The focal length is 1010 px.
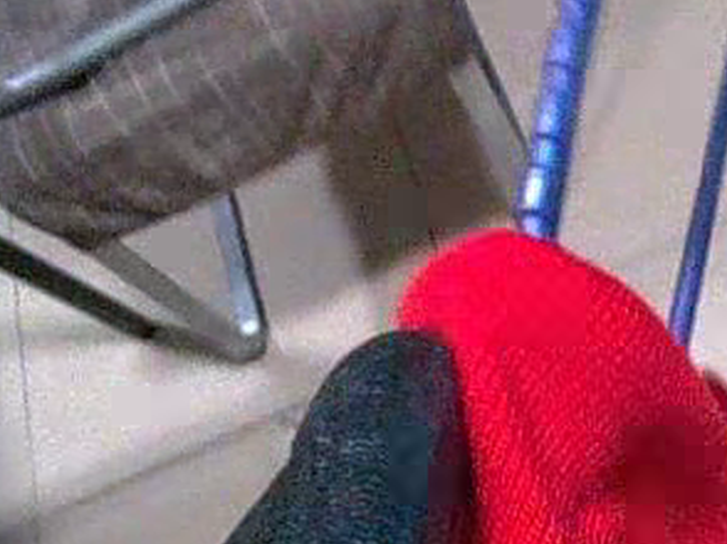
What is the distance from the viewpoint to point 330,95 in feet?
2.75

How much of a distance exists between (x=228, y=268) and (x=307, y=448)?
1111 mm

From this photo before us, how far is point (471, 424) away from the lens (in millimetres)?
91

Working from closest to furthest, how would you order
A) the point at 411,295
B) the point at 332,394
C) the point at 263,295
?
the point at 332,394, the point at 411,295, the point at 263,295

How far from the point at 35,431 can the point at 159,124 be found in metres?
0.55

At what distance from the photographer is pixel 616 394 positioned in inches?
3.68

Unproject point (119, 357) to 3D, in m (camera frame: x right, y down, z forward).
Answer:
(-0.281, 0.101, 1.220)

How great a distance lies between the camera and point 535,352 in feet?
0.30

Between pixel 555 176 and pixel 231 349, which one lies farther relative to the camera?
pixel 231 349

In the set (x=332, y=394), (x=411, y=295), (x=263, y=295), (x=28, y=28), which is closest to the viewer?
(x=332, y=394)

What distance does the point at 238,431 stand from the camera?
3.634 feet

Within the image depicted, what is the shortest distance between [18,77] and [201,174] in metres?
0.16

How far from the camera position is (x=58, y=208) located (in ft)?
2.84

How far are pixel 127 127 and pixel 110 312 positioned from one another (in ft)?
1.16

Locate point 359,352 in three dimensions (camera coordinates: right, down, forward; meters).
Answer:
(0.000, 0.007, 0.089)

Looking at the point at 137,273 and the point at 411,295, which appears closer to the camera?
the point at 411,295

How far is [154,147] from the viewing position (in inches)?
32.91

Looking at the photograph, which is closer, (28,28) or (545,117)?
(545,117)

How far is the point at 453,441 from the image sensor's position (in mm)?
85

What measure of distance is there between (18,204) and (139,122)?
0.12 meters

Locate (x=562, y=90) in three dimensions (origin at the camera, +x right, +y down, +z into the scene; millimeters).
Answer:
(25, -23, 123)

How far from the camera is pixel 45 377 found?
1.25m

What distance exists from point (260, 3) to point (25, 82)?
0.652ft
